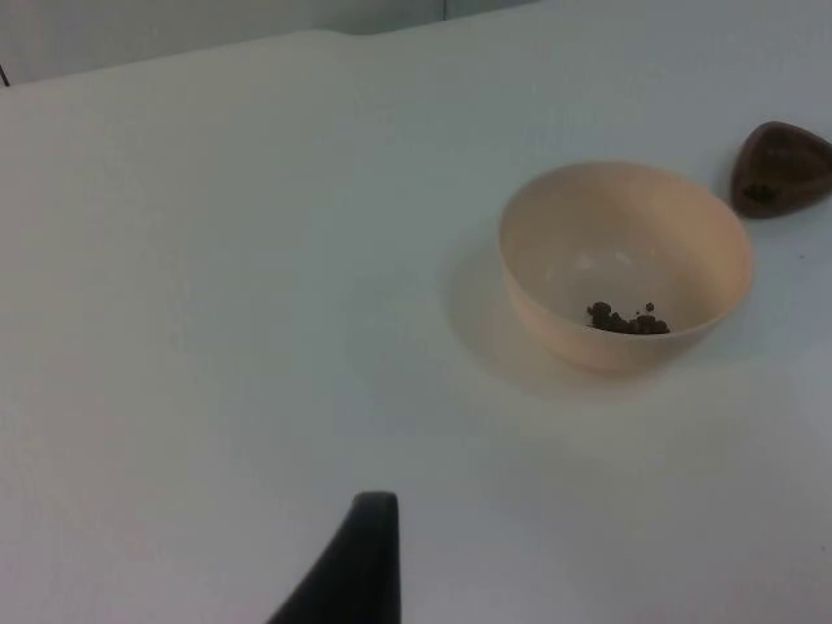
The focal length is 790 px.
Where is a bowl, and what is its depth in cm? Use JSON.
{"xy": [625, 234], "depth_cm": 52.4}
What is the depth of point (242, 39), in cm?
71.7
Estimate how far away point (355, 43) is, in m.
0.72
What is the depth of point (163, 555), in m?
0.41
